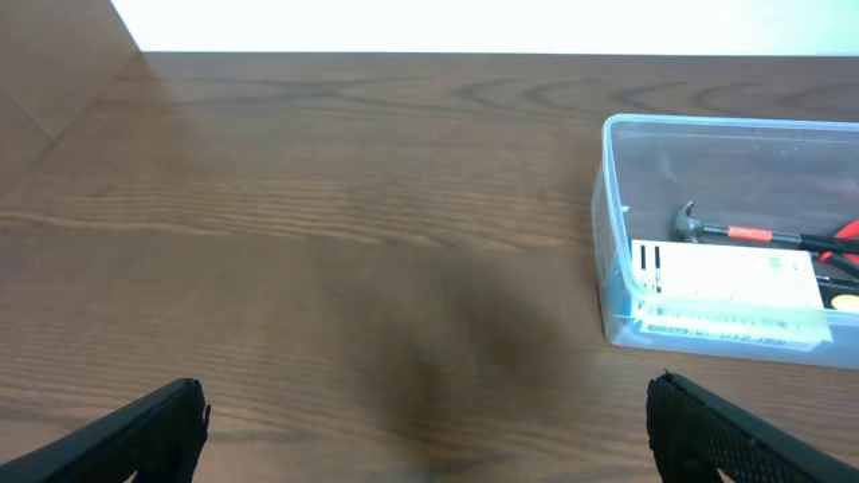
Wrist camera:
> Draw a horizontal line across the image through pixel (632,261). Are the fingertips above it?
No.
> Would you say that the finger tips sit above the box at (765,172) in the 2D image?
No.
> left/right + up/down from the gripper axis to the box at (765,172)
Shift 0.311m to the right and 0.046m down.
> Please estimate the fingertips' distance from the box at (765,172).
It's 0.449m.
